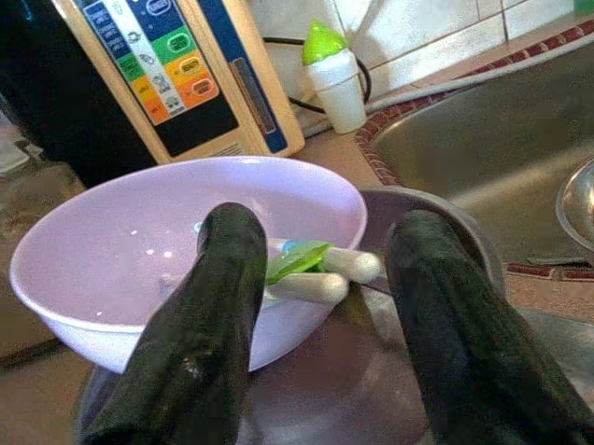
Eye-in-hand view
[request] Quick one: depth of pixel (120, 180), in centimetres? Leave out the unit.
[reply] 22.7
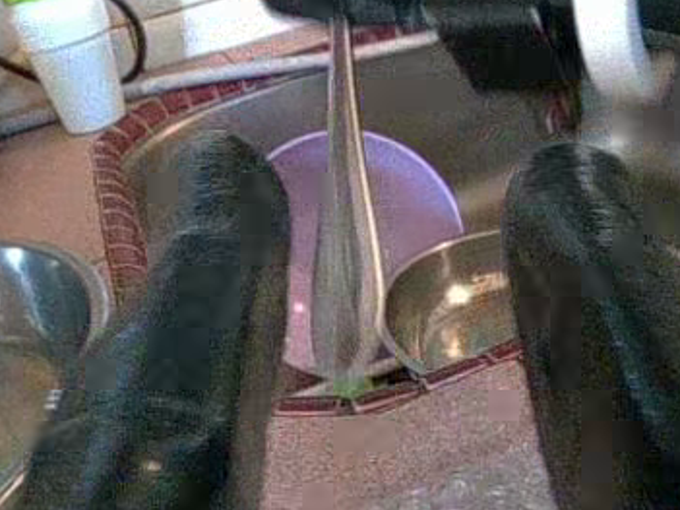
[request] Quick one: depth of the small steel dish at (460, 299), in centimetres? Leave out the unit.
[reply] 42.0
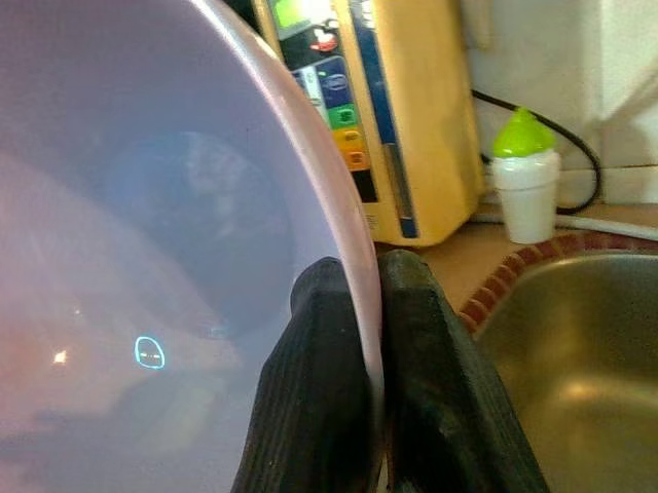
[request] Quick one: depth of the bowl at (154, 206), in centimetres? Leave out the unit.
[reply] 12.5
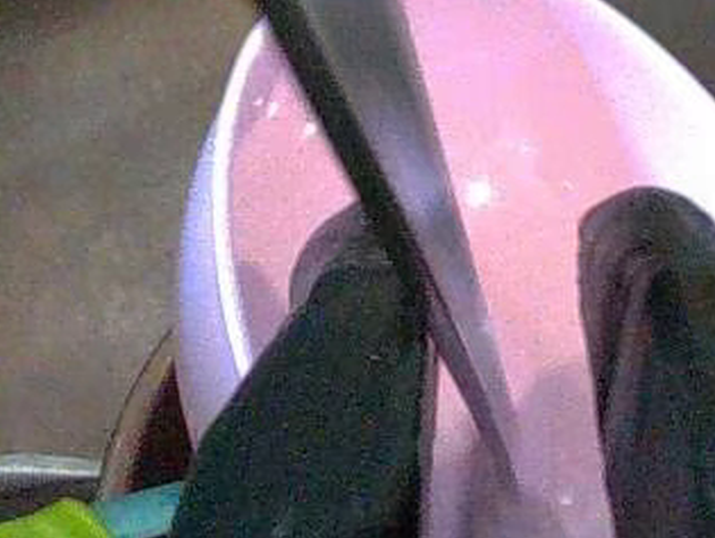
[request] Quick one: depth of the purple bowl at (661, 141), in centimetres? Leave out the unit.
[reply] 20.1
